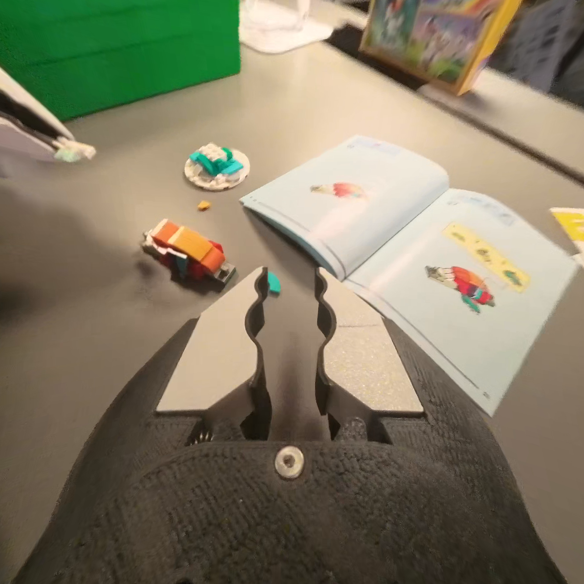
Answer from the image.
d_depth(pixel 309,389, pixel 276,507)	10.9 centimetres
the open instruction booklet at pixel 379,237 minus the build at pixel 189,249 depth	3.5 centimetres
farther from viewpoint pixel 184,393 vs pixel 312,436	pixel 312,436
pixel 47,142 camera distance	15.1 centimetres
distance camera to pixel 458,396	6.7 centimetres
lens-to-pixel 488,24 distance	29.5 centimetres
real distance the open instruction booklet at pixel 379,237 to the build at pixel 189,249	14.9 centimetres
